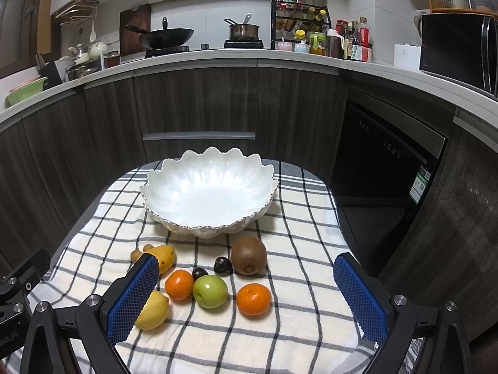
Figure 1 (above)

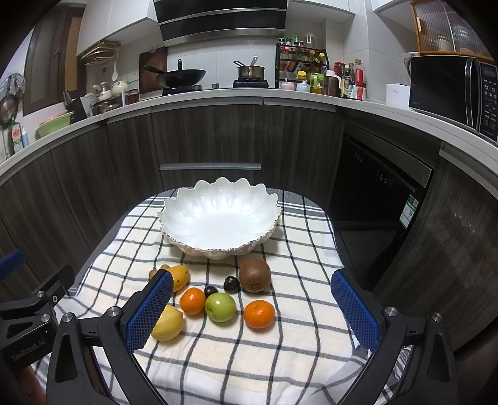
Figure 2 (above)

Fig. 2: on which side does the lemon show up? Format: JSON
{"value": "left"}
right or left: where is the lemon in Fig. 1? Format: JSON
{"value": "left"}
